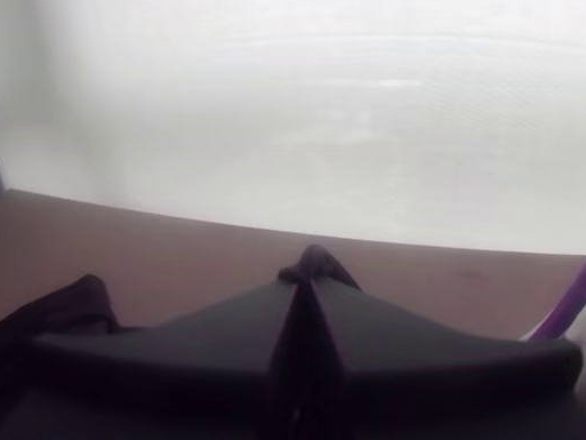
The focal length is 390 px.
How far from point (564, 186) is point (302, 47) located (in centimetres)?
41.2

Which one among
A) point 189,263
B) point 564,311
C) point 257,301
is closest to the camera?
point 257,301

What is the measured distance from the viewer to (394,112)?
0.489m

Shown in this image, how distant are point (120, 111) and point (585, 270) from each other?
713 mm

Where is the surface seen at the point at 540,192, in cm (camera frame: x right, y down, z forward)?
(34.3, -3.1, 46.6)

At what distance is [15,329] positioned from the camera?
364 mm

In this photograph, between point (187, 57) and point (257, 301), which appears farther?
point (187, 57)

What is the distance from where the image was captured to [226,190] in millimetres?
662

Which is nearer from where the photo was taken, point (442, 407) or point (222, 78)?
point (442, 407)

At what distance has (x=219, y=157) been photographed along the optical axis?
629 mm

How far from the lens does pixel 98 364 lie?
0.038m

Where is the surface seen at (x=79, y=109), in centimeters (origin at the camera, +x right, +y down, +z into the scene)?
(-43.0, -21.1, 67.9)

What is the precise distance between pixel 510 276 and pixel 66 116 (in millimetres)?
825

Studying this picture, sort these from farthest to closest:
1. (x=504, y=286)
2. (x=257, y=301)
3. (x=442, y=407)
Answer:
(x=504, y=286) > (x=257, y=301) > (x=442, y=407)

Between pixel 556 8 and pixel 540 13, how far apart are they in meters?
0.023

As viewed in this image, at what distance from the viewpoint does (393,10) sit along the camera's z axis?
41.6 cm

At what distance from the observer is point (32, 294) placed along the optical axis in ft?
1.429

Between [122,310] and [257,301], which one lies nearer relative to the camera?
[257,301]

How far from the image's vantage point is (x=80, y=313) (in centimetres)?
38.9

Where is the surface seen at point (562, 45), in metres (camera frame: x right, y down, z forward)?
(0.325, -0.203, 0.355)

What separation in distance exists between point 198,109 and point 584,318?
1.884 ft

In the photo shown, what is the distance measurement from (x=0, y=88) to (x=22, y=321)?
71.5 centimetres

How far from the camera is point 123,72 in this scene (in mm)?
598
